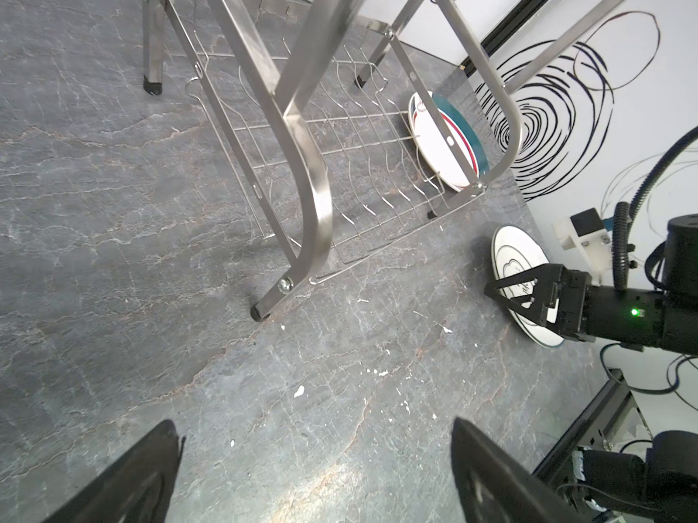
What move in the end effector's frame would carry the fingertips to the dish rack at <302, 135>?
0.5 cm left, 7.6 cm up, 9.4 cm forward
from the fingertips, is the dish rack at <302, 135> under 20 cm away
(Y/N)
Y
